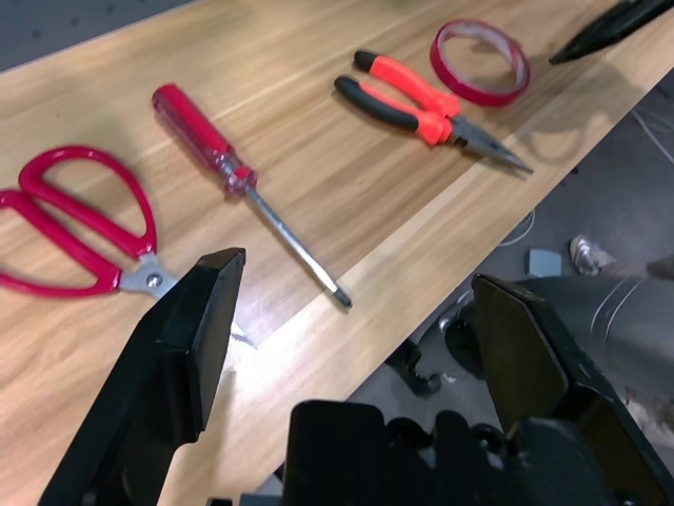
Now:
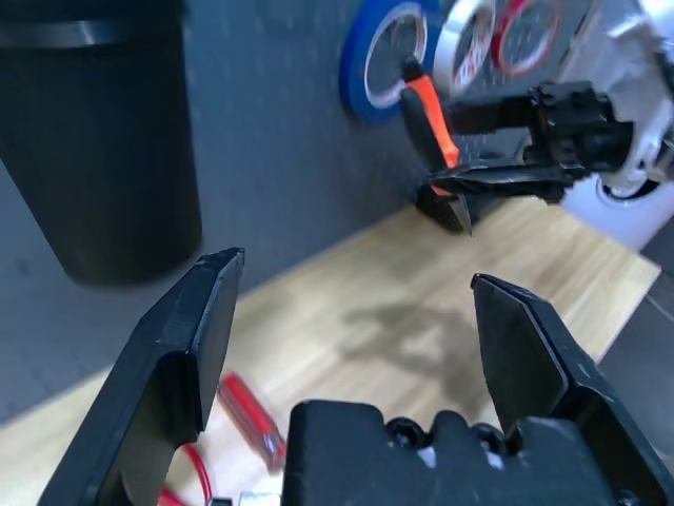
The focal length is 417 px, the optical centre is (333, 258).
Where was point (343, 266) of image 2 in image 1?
out of view
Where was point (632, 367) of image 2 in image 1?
[604, 183]
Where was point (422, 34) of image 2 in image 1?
out of view
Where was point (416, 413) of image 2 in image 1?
[407, 149]
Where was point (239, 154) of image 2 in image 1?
out of view
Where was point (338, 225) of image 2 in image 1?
out of view
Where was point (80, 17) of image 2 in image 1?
out of view
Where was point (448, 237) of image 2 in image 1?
out of view
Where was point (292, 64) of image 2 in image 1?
out of view
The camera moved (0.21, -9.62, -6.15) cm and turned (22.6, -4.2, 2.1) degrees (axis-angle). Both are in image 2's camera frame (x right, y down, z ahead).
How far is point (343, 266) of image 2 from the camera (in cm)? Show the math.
Same point in image 1: out of view, so can't triangulate
Depth by eye: about 49.1 cm
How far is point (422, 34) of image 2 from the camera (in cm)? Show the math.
Same point in image 1: out of view, so can't triangulate
Depth by eye: about 36.3 cm
